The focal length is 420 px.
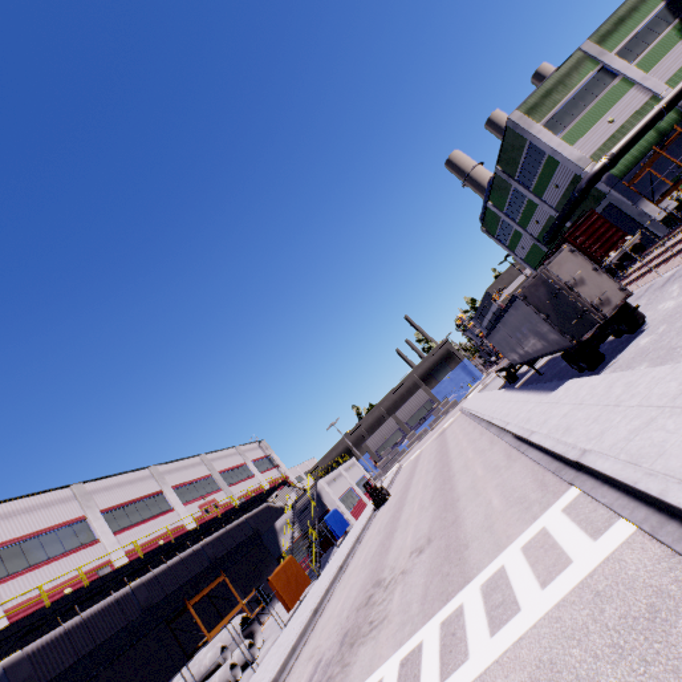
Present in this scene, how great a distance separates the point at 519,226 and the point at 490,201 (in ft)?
14.8

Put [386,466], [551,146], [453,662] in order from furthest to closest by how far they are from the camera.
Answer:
[386,466] → [551,146] → [453,662]

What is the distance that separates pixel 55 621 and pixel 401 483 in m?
25.9

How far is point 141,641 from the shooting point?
25174 mm

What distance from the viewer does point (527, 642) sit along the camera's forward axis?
5922 mm

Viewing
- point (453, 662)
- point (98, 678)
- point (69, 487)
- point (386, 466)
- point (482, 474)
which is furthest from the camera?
point (386, 466)

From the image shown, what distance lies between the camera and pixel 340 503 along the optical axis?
4096cm

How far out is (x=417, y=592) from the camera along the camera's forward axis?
36.5 feet

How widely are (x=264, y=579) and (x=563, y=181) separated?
42.9 m

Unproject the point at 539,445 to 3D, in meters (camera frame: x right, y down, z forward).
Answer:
(5.44, 2.80, 12.06)

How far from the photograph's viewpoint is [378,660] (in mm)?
9537

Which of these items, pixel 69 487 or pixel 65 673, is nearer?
pixel 65 673

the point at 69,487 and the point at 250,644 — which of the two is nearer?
the point at 250,644

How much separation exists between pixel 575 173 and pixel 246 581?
140 feet

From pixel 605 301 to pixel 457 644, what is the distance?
41.7ft

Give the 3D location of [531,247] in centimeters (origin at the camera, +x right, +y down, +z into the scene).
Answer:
(2294, -1151, 5109)

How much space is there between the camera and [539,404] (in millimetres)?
16723

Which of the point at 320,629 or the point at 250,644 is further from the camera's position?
the point at 250,644

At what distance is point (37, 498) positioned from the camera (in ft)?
86.1

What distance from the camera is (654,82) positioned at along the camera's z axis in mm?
32189

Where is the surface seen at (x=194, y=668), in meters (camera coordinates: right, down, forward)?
(-7.10, 15.65, 21.57)

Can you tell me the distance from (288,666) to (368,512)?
2288 centimetres

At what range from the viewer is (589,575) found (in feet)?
19.7
